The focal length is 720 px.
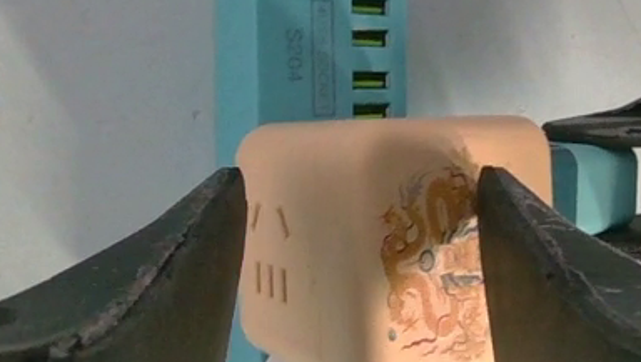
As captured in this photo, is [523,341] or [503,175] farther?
[503,175]

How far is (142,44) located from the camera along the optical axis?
0.206m

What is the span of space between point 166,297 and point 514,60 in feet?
0.680

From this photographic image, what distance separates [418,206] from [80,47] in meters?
0.110

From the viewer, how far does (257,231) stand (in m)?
0.168

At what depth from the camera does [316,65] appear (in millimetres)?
197

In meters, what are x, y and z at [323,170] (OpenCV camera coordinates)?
(0.001, -0.002, 0.145)

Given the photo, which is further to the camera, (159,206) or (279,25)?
(159,206)

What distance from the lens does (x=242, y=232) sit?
0.155m

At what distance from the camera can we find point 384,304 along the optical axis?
140 mm

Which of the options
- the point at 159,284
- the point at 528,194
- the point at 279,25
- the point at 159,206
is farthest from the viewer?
the point at 159,206

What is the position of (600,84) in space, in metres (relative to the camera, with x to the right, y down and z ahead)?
(0.118, -0.040, 0.292)

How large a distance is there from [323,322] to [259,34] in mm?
80

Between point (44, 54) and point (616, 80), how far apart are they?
8.88 inches

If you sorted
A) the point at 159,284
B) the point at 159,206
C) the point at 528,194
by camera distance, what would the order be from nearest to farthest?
the point at 159,284 → the point at 528,194 → the point at 159,206

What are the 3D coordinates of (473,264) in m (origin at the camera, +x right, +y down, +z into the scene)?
(0.032, 0.017, 0.150)

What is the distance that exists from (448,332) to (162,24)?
120 millimetres

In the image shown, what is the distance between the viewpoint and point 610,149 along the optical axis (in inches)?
7.92

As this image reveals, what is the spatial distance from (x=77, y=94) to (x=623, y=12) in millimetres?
225

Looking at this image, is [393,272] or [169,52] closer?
[393,272]

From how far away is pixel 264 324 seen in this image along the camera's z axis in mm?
166

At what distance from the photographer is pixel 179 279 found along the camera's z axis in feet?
0.338

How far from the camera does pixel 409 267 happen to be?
143 millimetres
